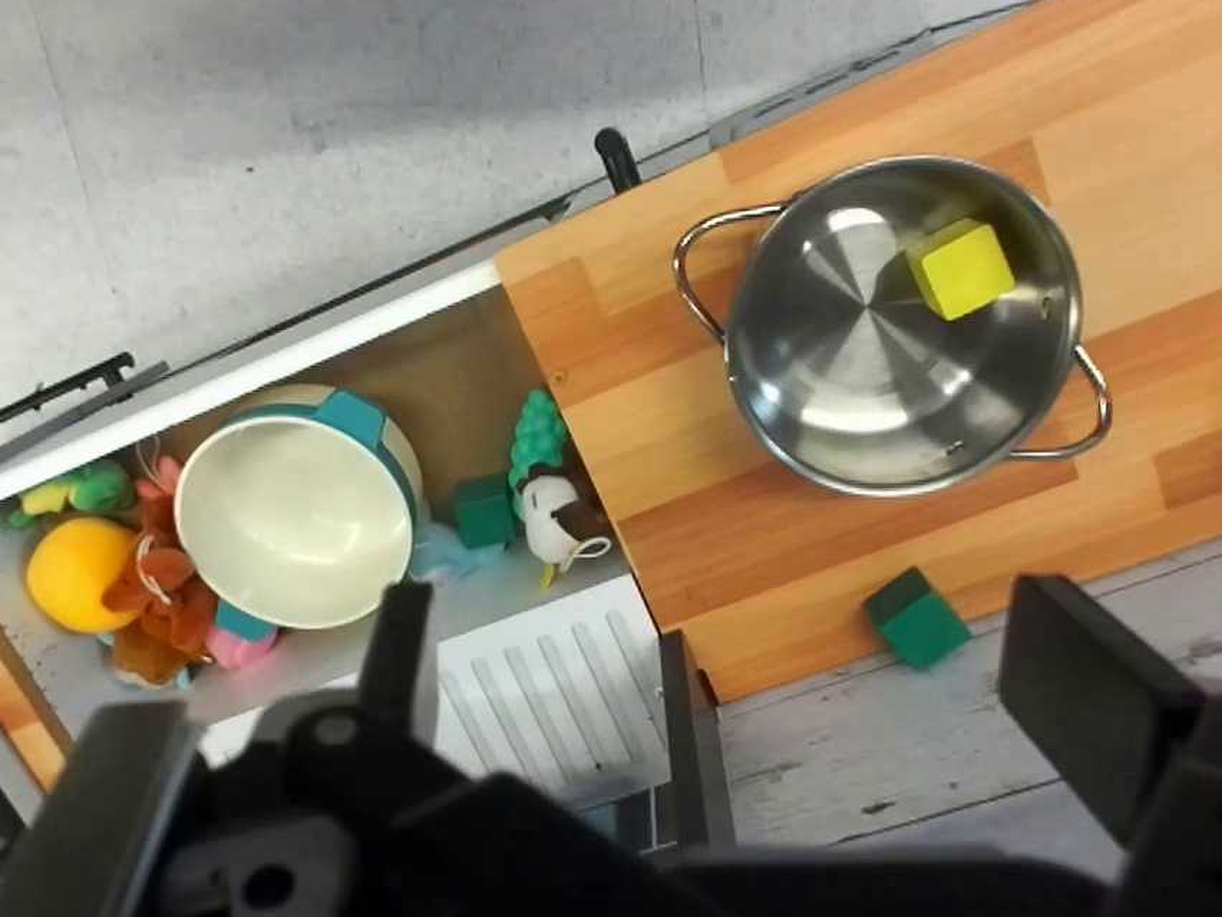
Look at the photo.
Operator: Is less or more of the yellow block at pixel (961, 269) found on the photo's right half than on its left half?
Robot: more
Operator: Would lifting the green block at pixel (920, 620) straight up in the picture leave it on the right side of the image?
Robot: yes
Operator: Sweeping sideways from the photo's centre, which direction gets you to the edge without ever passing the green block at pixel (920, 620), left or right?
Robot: left
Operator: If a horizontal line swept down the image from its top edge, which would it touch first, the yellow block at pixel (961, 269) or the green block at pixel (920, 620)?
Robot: the yellow block
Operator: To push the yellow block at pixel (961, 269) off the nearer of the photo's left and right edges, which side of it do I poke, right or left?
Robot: left
